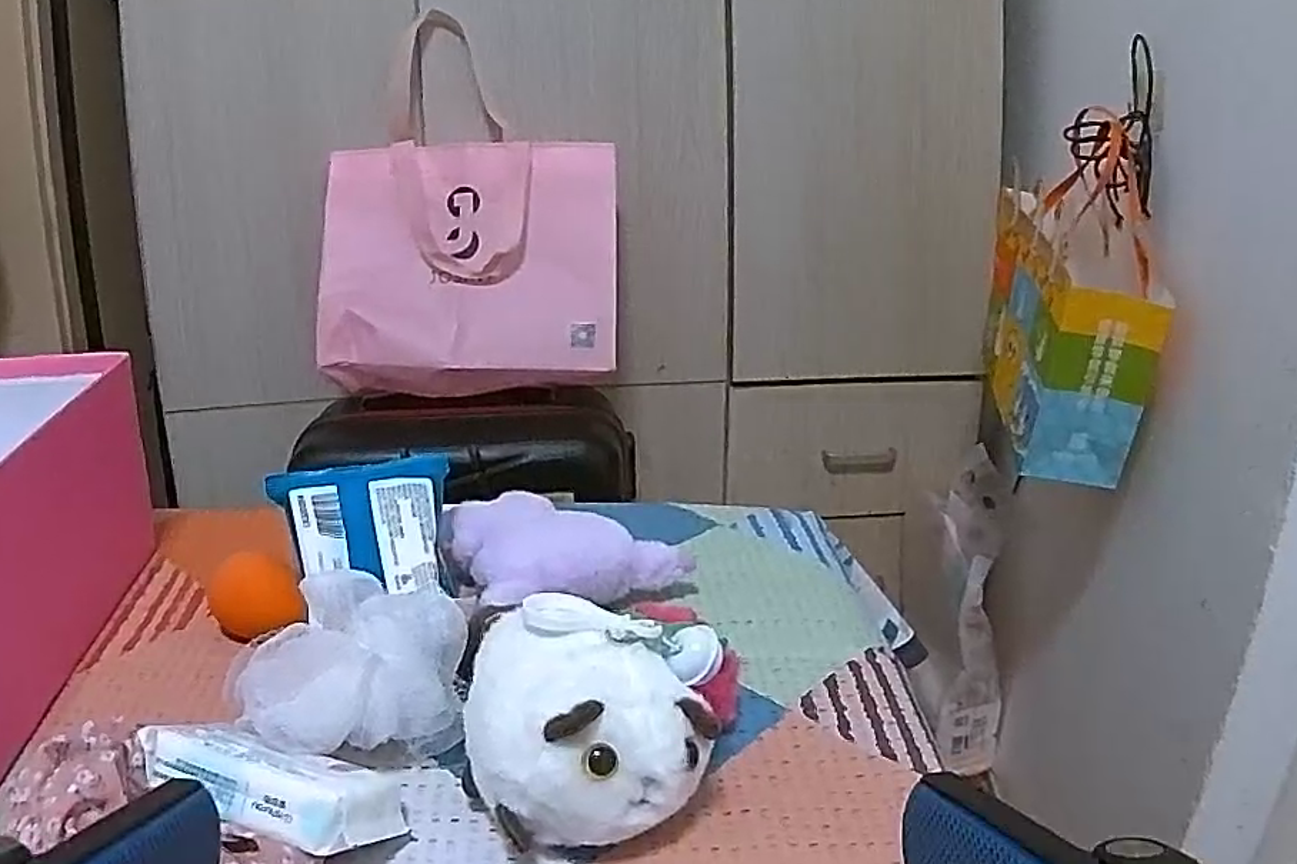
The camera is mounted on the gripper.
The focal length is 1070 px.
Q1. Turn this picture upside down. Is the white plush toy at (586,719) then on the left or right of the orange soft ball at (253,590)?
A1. Left

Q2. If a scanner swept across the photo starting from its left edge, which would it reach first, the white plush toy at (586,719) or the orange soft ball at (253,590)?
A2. The orange soft ball

